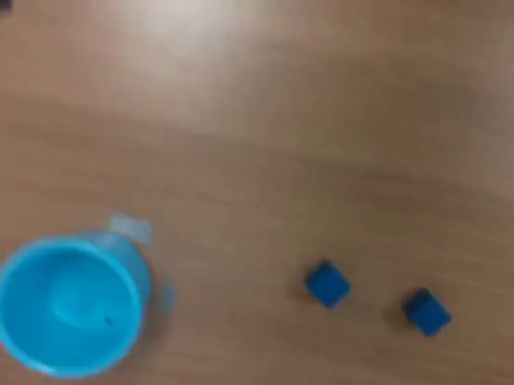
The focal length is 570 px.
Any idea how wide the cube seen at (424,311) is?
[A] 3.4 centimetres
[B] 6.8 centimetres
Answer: [A] 3.4 centimetres
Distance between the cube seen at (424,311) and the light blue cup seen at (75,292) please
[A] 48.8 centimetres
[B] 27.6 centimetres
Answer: [B] 27.6 centimetres
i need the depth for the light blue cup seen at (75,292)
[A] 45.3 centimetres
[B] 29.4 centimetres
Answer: [A] 45.3 centimetres
